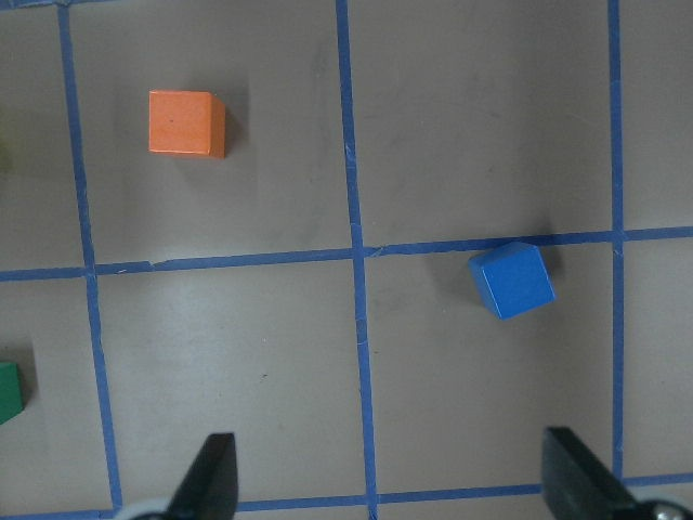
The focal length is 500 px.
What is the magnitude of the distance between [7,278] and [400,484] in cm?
41.4

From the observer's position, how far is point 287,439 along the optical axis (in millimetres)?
478

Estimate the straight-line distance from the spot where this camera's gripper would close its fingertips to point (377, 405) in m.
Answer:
0.32

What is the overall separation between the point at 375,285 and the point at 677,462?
33.8 centimetres

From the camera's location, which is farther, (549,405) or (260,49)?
(549,405)

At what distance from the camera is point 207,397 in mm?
473

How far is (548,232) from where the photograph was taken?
45.7 centimetres

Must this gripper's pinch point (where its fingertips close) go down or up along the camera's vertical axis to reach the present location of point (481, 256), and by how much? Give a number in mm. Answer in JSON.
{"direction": "up", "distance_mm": 61}

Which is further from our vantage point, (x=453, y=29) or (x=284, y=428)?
(x=284, y=428)

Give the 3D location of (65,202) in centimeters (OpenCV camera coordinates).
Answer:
(-25.6, -5.2, 45.4)

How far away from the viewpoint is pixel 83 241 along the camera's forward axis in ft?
1.50

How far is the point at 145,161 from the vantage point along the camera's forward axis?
17.72 inches

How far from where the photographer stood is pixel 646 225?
17.96 inches

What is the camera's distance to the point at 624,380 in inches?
18.57

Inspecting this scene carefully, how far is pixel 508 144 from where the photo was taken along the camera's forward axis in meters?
0.45

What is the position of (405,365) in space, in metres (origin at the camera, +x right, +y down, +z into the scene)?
(0.053, 0.098, 0.470)

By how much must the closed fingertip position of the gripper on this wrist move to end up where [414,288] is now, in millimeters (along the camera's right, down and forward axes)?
(48, -31, 302)

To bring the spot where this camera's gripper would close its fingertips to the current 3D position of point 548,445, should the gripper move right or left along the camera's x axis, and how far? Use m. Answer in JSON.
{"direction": "right", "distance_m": 0.044}

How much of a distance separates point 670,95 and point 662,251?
0.456ft

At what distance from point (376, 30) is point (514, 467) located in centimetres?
42.2

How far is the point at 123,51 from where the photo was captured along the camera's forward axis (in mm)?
440

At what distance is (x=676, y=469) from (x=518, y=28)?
1.440ft

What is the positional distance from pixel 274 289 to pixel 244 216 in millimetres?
72

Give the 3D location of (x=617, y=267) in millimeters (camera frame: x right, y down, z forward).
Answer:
(246, 6, 460)

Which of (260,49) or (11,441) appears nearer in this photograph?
(260,49)
